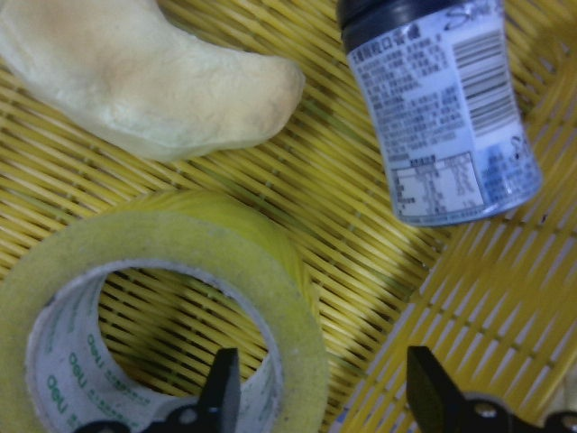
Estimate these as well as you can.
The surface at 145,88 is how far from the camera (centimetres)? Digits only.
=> 12.5
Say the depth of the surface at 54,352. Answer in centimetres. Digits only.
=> 13.9
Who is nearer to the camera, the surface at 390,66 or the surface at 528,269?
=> surface at 390,66
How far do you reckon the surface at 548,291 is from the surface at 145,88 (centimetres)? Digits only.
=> 14.3
